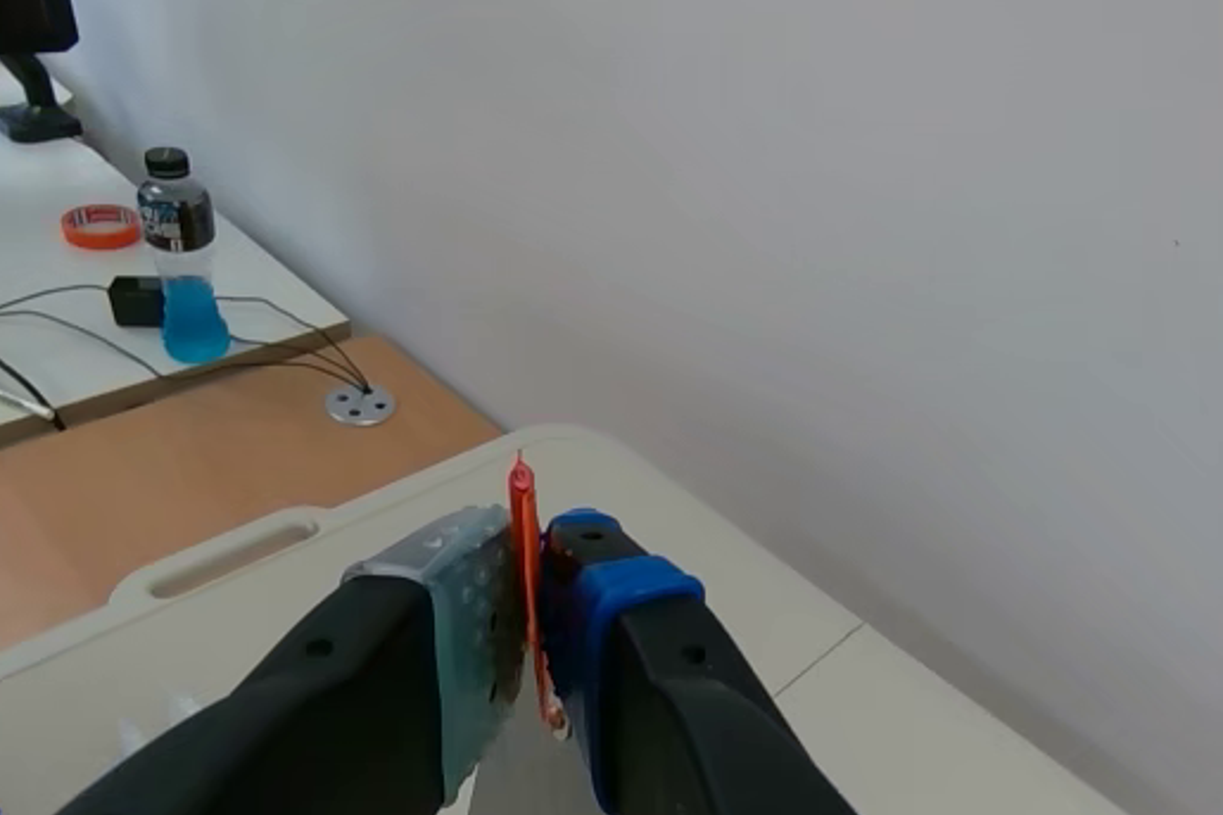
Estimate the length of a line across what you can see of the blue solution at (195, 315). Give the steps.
True span ≈ 8.9 cm
Opposite edges: (195, 279), (195, 362)
Apparent span = 362 - 279 = 83 px
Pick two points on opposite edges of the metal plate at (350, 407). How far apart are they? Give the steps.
True span ≈ 7.3 cm
Opposite edges: (326, 409), (395, 404)
Apparent span = √((395 - 326)² + (409 - 404)²) = 69 px
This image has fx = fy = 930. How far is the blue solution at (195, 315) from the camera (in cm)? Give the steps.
Distance = focal length · true span / apparent span = 930 · 8.9 / 83 = 99.7 cm
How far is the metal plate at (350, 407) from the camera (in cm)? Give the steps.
Distance = focal length · true span / apparent span = 930 · 7.3 / 69 = 98.4 cm
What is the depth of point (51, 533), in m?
0.817
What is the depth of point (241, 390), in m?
1.003
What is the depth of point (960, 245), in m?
0.588
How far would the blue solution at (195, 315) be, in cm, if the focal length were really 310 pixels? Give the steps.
Distance = focal length · true span / apparent span = 310 · 8.9 / 83 = 33.2 cm
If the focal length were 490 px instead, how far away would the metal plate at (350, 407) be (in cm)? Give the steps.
Distance = focal length · true span / apparent span = 490 · 7.3 / 69 = 51.8 cm
